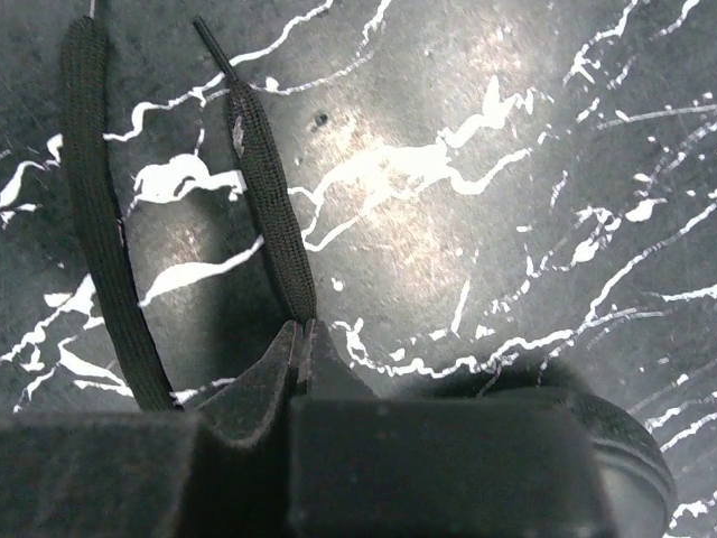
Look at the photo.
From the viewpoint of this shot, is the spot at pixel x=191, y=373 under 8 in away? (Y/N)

Y

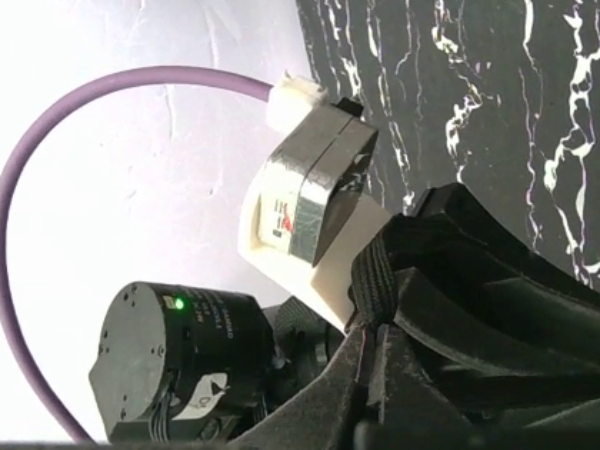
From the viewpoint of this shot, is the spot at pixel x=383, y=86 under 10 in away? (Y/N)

N

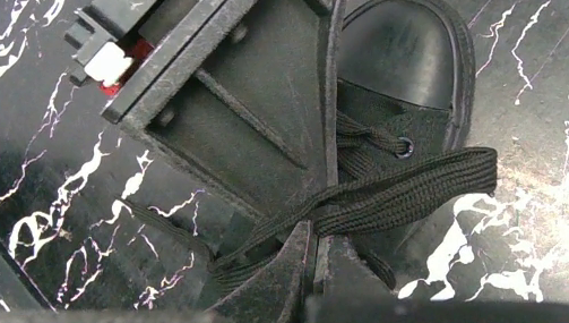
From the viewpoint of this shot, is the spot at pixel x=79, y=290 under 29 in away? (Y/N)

Y

